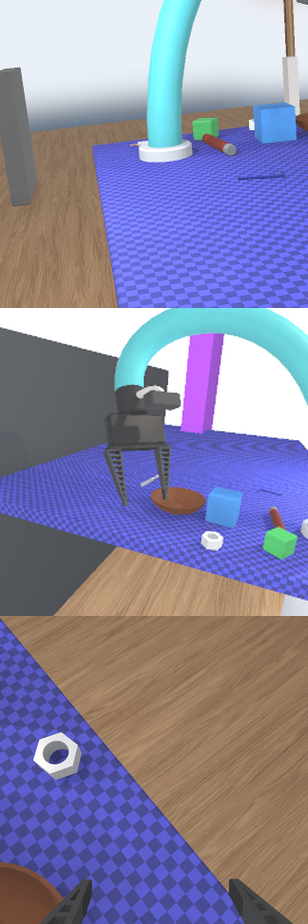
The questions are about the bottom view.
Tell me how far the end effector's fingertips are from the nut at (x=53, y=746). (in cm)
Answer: Estimated at 14.6 cm.
